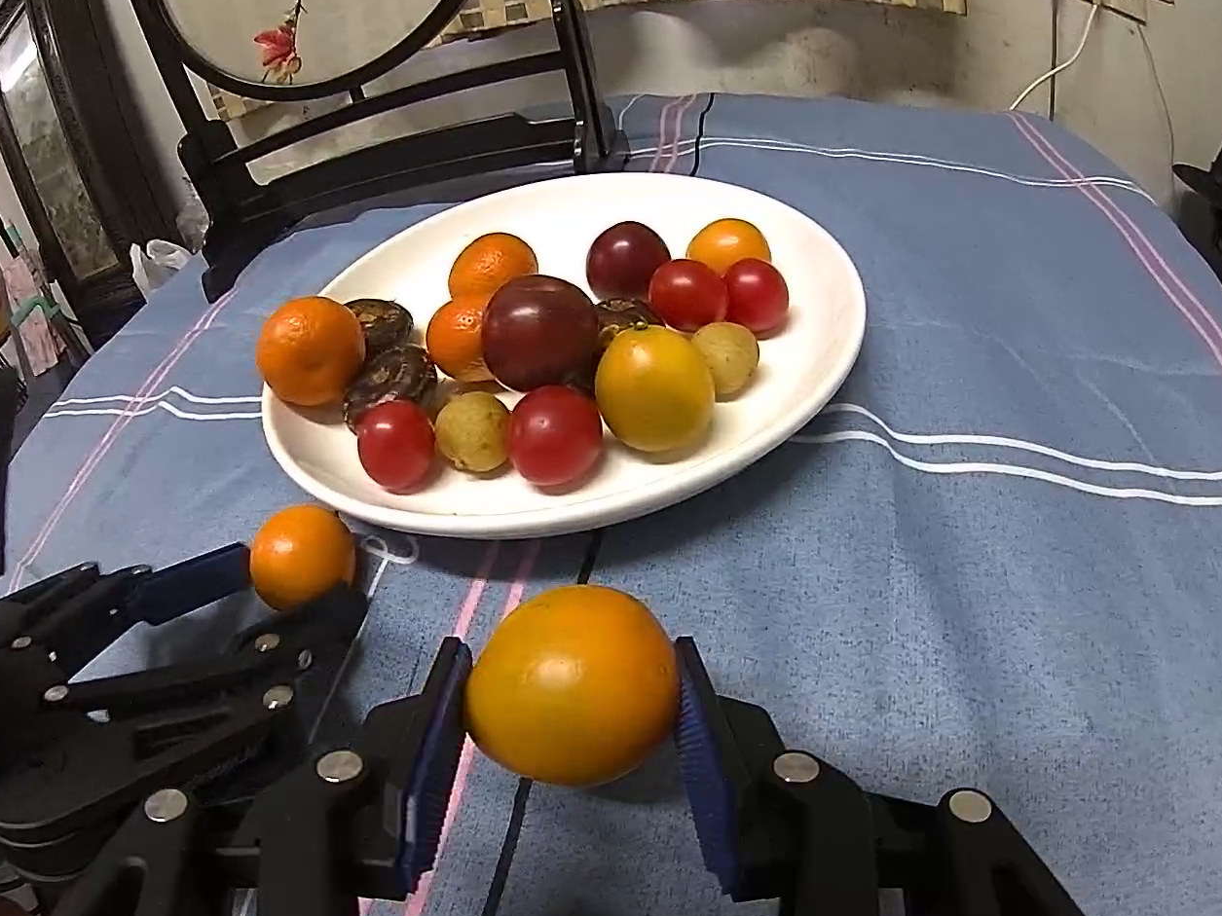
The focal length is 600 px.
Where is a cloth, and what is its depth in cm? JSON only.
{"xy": [1006, 619], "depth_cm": 13.8}
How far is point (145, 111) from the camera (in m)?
1.033
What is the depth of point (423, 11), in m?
0.297
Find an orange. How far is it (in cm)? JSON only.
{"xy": [302, 556], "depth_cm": 17.6}
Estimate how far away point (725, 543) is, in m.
0.178
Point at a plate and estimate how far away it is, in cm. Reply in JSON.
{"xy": [831, 366], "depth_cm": 17.7}
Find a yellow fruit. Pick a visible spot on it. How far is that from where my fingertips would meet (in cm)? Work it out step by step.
Where the fingertips would meet: pixel (575, 667), depth: about 12.9 cm
Yellow fruit: pixel (573, 684), depth: about 9.5 cm
Ahead = object depth - fingertip depth = 9.5 - 12.9 = -3.4 cm
Right of the fingertips: about -0.1 cm
Down from the fingertips: about -0.7 cm
Straight-line distance = sqrt(ahead^2 + right^2 + down^2) = sqrt((-3.4)^2 + (-0.1)^2 + (-0.7)^2) = 3.5 cm
